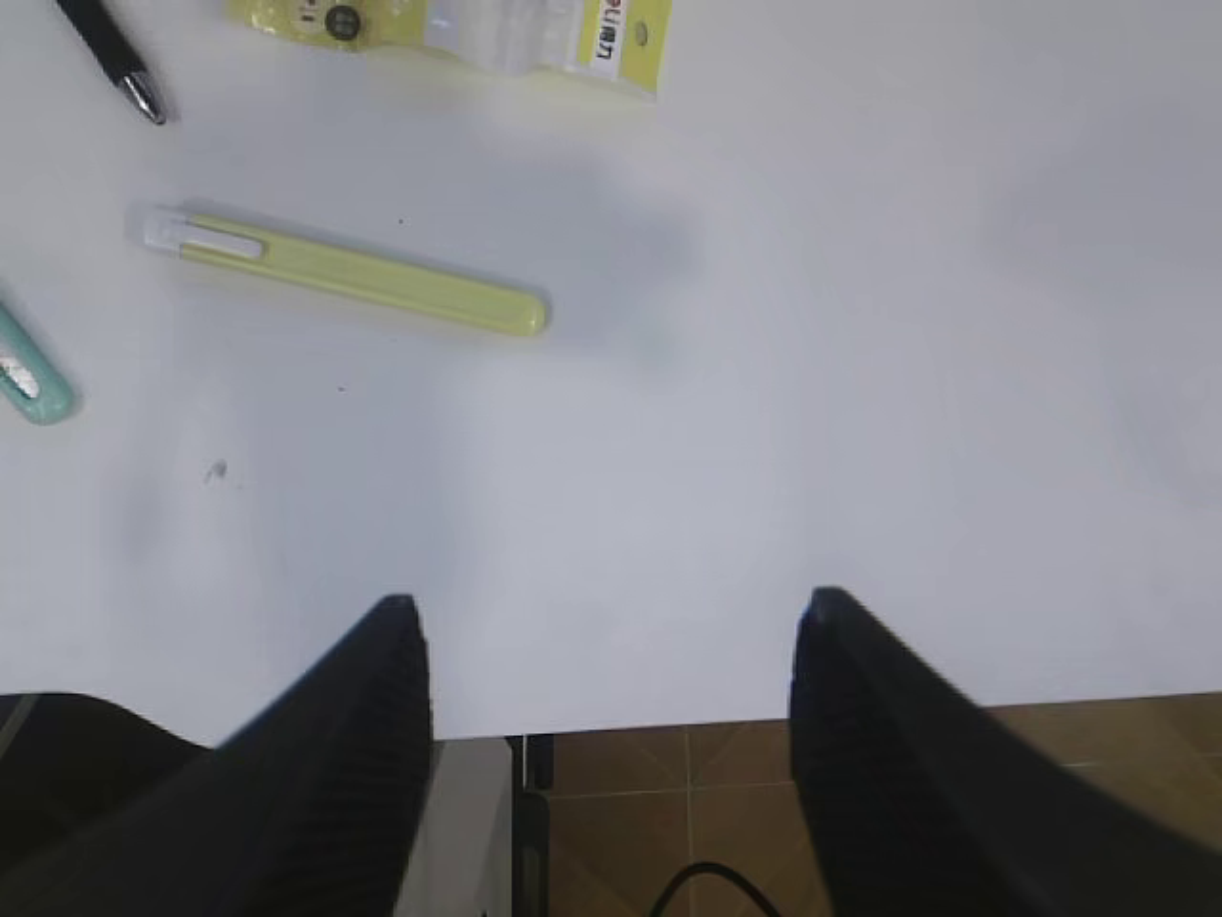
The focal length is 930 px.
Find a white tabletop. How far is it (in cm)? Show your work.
Location: (917, 344)
Endpoints: (611, 92), (611, 726)
Size in the image = 726 - 92 = 634 px
Physical size ~ 21.7 cm
Distance = focal length * physical size / size in the image = 930 * 21.7 / 634 = 31.8 cm
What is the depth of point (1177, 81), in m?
0.33
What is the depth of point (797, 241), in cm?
32.1
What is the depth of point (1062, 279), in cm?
32.8
